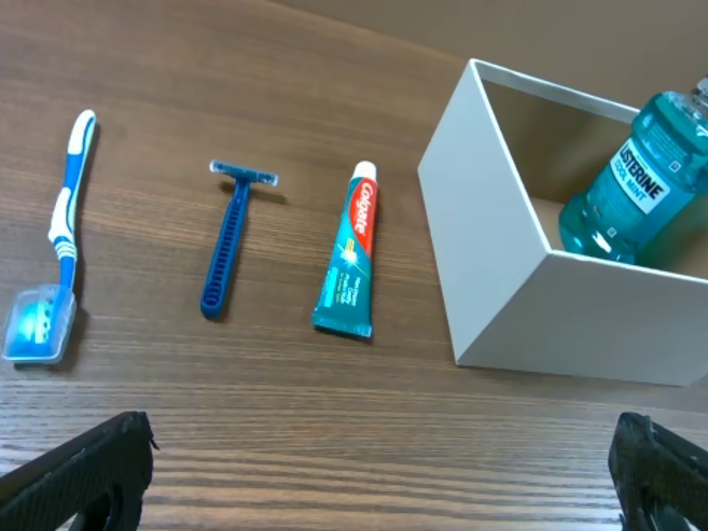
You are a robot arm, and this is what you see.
Operator: Which way should I jog the tool to line it up with the bottle @ (676, 157), left or right?
A: left
B: right
Robot: B
Operator: Which way should I jog the tool to line it up with the box @ (555, 311), left or right?
A: right
B: left
Robot: A
Operator: How much reach is still needed along the approach axis to get level with the bottle @ (676, 157)?
A: 16.3 inches
B: 28.4 inches
C: 9.3 inches
Robot: C
